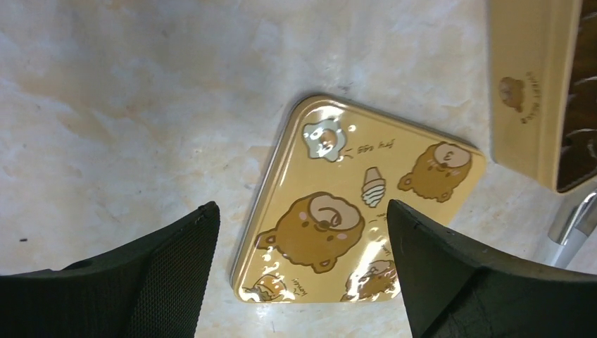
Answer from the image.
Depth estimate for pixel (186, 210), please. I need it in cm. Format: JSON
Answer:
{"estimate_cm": 21.2}
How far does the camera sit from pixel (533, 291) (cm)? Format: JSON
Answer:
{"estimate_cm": 5.8}
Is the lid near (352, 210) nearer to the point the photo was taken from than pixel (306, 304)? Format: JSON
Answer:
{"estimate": true}
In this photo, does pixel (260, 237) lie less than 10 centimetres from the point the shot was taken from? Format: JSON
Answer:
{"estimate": false}
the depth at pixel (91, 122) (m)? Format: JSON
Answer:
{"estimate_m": 0.168}
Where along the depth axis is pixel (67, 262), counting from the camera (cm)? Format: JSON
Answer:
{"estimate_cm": 20.4}
